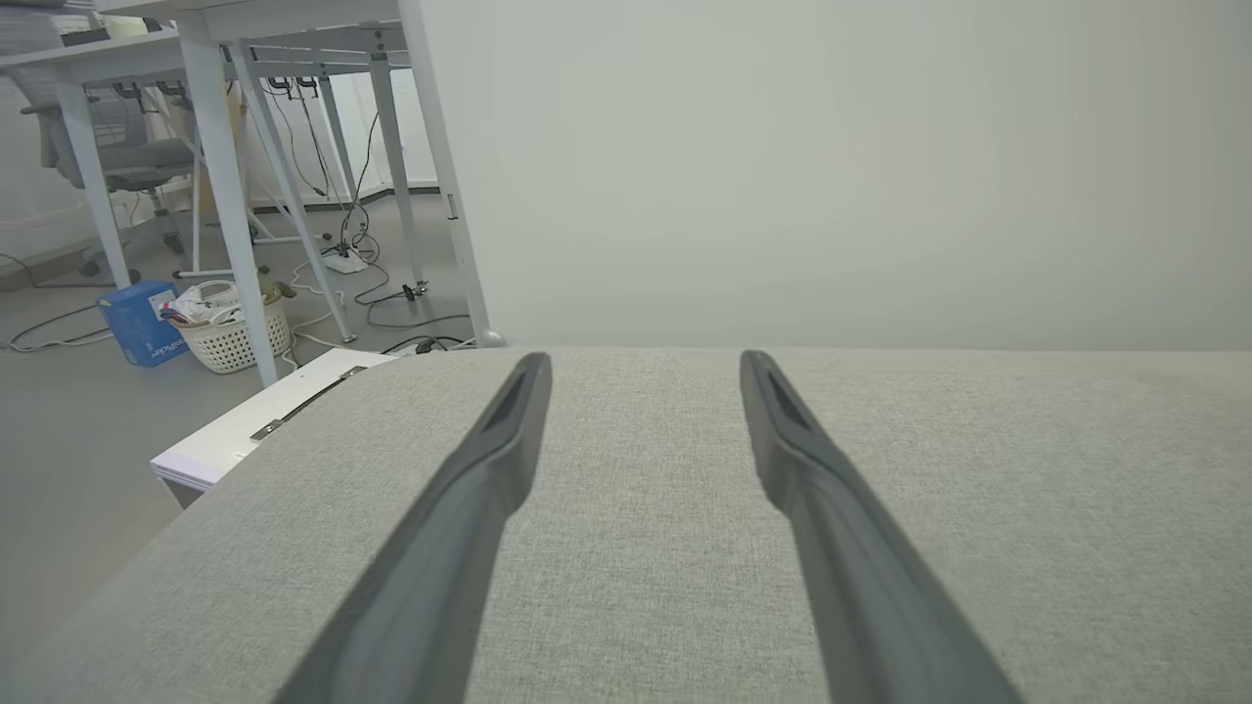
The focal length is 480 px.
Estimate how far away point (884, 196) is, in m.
0.55
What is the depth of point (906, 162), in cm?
52.5
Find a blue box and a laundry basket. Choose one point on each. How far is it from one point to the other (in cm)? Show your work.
Blue box: pixel (143, 323), depth ≈ 127.5 cm
Laundry basket: pixel (231, 329), depth ≈ 119.1 cm
Difference across the image ≈ 33.7 cm
Depth difference = 127.5 - 119.1 = 8.4 cm
Distance = √(difference across the image² + depth difference²) = √(33.7² + 8.4²) = 34.7 cm
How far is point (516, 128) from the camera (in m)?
0.59
